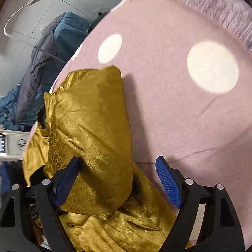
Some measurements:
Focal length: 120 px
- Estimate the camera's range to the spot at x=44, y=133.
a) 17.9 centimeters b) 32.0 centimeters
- b)
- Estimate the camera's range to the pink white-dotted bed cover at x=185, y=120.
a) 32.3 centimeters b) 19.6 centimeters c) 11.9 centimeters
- c)
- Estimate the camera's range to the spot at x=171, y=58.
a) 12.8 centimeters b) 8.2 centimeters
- a)
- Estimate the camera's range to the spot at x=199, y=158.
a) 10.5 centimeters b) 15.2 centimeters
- a)
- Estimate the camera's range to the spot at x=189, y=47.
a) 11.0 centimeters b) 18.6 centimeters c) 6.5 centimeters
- a)
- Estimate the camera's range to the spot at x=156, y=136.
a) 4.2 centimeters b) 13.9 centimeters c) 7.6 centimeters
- b)
